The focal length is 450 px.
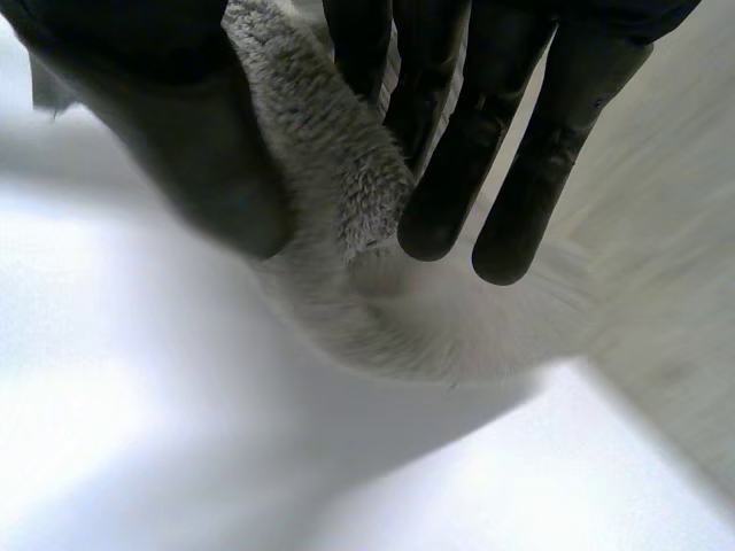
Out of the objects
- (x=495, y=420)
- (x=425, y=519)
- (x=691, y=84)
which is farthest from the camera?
(x=691, y=84)

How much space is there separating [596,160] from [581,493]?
0.410 m

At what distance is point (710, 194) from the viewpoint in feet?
1.659

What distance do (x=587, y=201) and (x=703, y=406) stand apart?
27.7 cm

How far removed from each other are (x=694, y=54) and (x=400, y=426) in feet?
1.761

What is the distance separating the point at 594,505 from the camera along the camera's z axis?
373mm

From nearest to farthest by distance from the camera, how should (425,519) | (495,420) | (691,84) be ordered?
(425,519) < (495,420) < (691,84)

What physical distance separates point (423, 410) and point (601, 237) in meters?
0.382

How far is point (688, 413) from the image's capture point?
1.713 feet

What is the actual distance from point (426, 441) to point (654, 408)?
0.377 m

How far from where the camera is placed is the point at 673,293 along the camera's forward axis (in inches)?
20.90

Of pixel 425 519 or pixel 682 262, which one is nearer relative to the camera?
pixel 425 519

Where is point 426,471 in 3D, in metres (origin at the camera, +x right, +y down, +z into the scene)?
(0.044, 0.138, 0.311)

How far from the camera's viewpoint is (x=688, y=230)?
0.519 meters

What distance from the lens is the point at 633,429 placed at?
0.506m

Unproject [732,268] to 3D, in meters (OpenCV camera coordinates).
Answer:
(0.406, -0.004, 0.493)

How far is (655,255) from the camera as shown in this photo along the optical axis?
0.543m

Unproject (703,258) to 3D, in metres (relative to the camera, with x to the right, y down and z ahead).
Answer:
(0.388, -0.015, 0.511)

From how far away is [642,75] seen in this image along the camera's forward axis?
54.7 centimetres

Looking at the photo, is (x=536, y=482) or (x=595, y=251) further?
(x=595, y=251)

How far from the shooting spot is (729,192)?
19.44 inches

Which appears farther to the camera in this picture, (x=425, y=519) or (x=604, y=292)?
(x=604, y=292)

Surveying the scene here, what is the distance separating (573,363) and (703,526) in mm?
192
